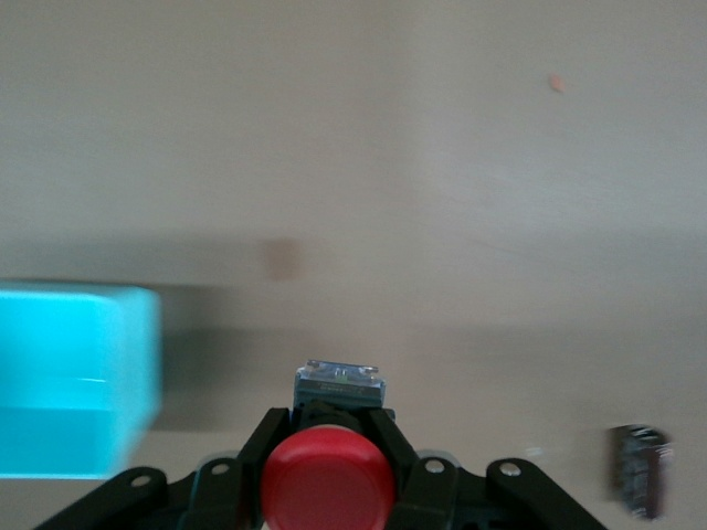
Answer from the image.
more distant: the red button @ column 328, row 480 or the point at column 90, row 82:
The point at column 90, row 82
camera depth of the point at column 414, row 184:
0.303m
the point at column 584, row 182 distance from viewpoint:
0.309m
